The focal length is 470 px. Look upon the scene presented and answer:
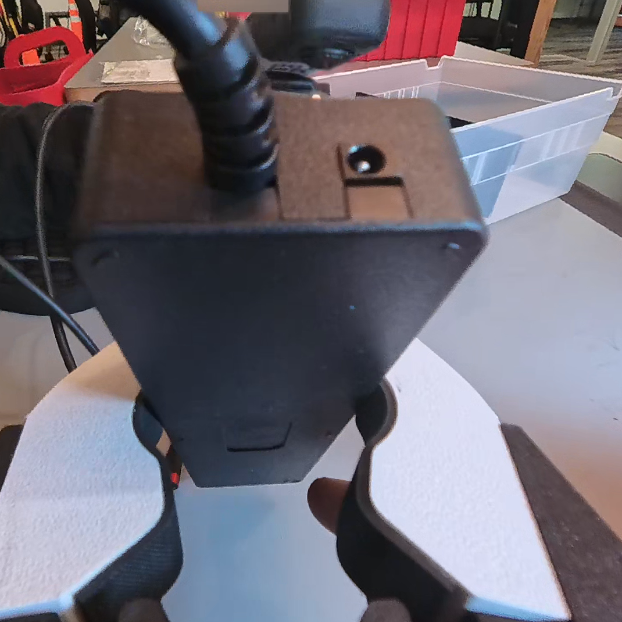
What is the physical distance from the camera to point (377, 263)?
0.184 ft

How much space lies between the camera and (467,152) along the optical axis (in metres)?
0.37

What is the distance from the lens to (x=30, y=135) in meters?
0.36

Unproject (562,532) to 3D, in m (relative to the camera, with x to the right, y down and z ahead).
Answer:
(0.037, 0.033, 0.071)

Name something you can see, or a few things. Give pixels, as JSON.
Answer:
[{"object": "clear plastic bin", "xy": [522, 127]}]

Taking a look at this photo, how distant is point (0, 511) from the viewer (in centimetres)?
6.5

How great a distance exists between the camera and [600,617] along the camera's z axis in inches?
2.36

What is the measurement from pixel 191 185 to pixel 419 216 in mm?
24

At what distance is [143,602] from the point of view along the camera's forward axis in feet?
0.18

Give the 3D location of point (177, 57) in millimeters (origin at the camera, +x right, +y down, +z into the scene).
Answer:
(-14, -25, 48)

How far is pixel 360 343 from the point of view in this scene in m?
0.07

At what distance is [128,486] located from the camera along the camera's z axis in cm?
7.2
